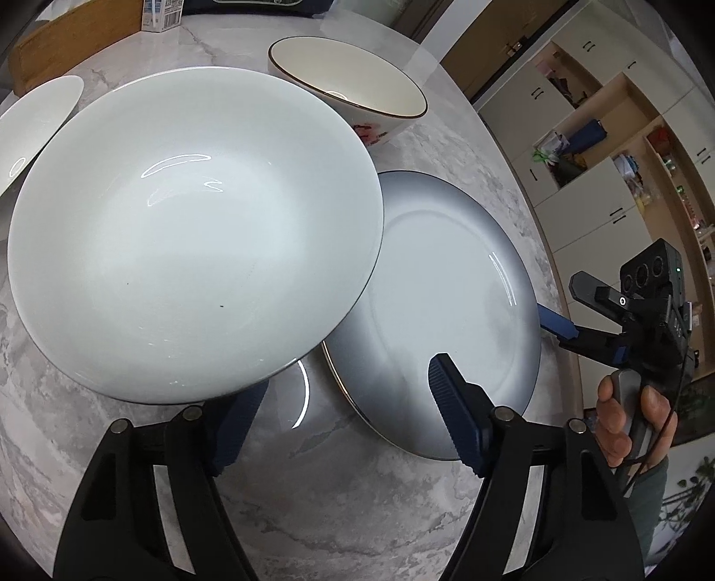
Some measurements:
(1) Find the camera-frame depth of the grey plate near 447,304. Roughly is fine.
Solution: Somewhere near 19 centimetres.
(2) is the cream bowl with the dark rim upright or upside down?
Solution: It's upright, with its opening facing up.
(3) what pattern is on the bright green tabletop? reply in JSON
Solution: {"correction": "the tabletop isn't green, it's grey and white", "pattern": "marbled"}
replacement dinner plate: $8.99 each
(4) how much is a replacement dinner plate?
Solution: A replacement dinner plate is $8.99.
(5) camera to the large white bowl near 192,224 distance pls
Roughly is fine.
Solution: It's roughly 13 centimetres from the lens.
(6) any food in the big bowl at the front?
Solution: No, none.
